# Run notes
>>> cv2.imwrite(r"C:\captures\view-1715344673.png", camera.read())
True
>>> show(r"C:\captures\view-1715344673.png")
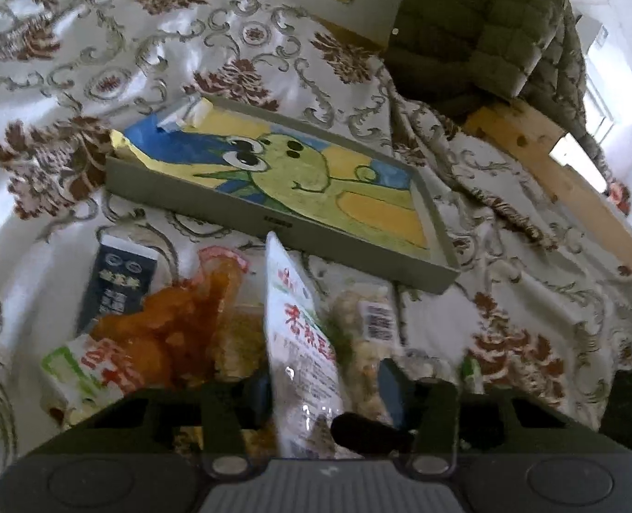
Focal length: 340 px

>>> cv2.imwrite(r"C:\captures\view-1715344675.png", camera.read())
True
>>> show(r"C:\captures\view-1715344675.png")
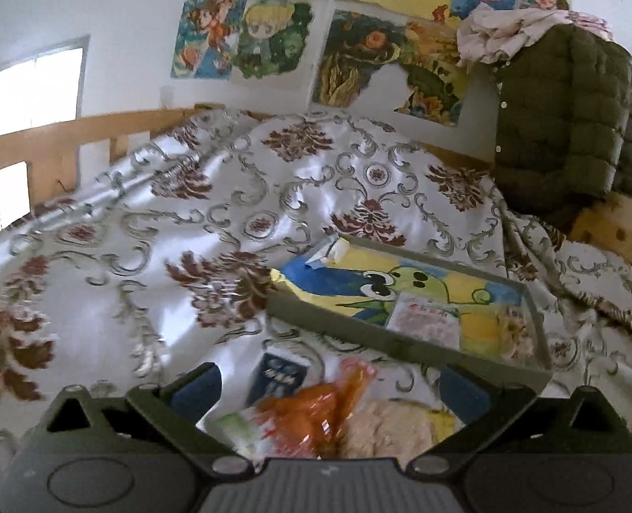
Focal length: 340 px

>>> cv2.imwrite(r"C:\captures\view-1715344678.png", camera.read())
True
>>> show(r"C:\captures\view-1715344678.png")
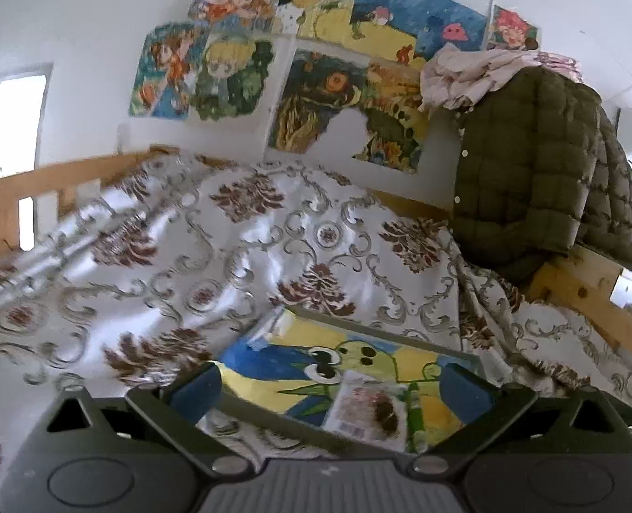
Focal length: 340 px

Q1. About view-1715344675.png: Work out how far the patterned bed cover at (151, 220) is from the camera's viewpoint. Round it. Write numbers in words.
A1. forty-four centimetres

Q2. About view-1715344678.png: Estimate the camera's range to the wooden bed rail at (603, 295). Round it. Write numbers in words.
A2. fifty centimetres

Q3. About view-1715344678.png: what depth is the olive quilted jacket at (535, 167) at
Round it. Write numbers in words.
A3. seventy-one centimetres

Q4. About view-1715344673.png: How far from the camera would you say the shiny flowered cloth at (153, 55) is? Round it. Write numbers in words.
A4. forty-one centimetres

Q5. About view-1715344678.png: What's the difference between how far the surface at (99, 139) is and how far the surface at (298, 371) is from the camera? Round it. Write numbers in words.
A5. sixty-one centimetres

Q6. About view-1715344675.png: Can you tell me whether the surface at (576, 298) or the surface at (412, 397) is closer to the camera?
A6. the surface at (412, 397)

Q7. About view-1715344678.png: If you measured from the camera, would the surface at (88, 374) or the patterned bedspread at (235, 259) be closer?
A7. the surface at (88, 374)

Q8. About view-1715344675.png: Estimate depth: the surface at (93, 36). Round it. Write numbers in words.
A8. one hundred two centimetres

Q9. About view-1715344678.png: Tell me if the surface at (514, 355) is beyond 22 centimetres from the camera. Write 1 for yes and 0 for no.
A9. 1

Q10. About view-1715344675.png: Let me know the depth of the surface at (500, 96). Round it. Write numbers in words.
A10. eighty-five centimetres

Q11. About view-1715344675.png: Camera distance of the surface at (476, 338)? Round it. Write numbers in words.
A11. forty-one centimetres

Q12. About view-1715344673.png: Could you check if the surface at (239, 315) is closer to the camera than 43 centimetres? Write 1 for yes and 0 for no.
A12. 1

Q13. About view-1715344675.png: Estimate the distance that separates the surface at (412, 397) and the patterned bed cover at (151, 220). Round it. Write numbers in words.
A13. forty centimetres

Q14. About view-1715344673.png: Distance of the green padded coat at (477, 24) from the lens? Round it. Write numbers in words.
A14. sixty-two centimetres

